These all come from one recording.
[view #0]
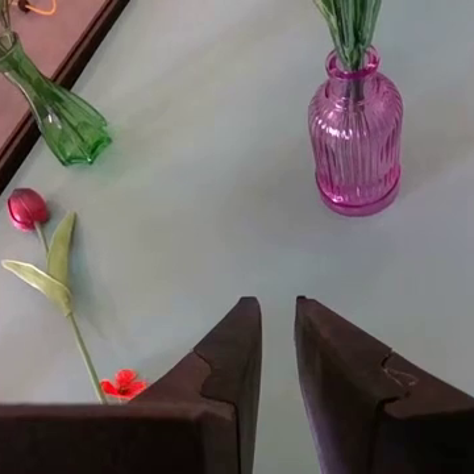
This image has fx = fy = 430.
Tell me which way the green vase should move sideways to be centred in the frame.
Right
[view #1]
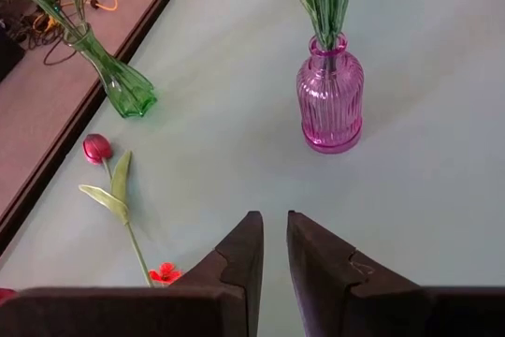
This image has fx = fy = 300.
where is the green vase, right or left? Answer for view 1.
Left
